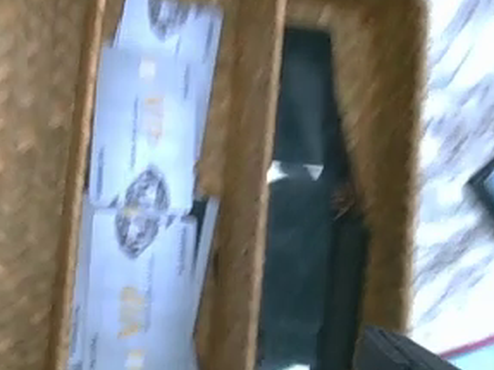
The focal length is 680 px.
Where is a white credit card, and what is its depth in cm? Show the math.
Pixel: (145, 112)
Endpoints: (139, 207), (151, 56)
Span in pixels = sqrt((151 - 139)^2 + (207 - 56)^2) = 151 px
Physical span ≈ 8.1 cm
Depth = focal length * physical span / span in pixels = 680 * 8.1 / 151 = 36.5 cm
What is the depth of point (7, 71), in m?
0.34
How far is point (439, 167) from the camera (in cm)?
41.5
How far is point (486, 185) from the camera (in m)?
0.41
